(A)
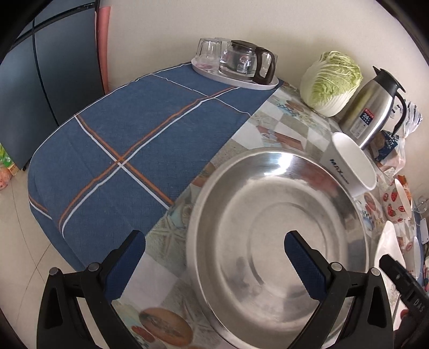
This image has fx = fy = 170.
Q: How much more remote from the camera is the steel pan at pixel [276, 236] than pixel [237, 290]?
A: 3.6 cm
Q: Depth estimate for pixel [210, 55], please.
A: 36.5 cm
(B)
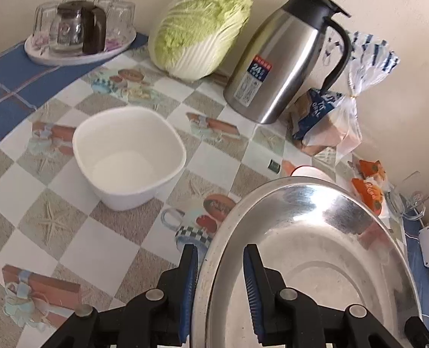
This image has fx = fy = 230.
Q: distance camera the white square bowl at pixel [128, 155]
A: 28.6 cm
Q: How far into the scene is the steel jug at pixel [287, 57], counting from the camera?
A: 34.3 cm
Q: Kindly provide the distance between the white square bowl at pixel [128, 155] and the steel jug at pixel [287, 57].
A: 29.6 cm
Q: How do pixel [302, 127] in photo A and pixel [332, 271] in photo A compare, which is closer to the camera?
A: Pixel [332, 271] in photo A
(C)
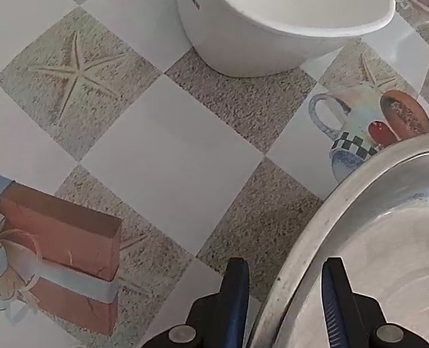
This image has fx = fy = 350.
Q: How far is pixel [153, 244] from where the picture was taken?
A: 15.0 cm
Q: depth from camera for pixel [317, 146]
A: 18.5 cm
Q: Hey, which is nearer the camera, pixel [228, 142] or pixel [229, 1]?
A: Pixel [229, 1]
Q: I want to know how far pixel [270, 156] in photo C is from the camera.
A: 17.7 cm
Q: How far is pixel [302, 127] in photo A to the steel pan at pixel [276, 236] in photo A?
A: 25.7 cm
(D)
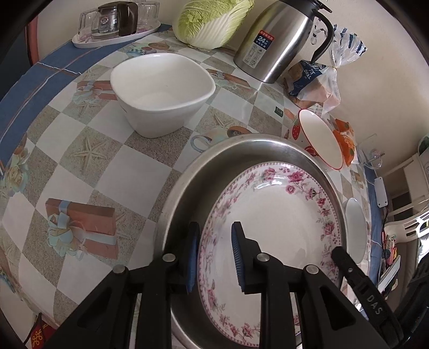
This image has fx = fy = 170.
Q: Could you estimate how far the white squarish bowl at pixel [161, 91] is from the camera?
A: 20.6 cm
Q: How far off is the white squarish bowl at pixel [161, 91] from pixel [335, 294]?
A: 28.0 cm
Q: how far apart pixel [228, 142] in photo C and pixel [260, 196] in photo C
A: 3.1 cm
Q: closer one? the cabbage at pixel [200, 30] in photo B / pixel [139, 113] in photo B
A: Pixel [139, 113] in photo B
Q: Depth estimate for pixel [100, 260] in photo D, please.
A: 11.8 cm
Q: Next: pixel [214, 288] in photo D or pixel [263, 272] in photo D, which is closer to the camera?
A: Pixel [263, 272] in photo D
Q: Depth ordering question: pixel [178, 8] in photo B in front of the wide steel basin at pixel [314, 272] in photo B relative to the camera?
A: No
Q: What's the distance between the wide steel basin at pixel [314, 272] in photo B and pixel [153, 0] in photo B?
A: 62.6 cm
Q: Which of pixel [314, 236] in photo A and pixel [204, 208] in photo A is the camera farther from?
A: Pixel [314, 236] in photo A
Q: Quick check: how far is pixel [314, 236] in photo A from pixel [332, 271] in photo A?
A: 13.5 cm
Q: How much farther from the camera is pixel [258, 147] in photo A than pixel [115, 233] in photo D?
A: 10.2 cm
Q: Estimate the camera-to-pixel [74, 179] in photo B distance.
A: 23.9 cm
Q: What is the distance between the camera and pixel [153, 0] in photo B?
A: 44.2 cm
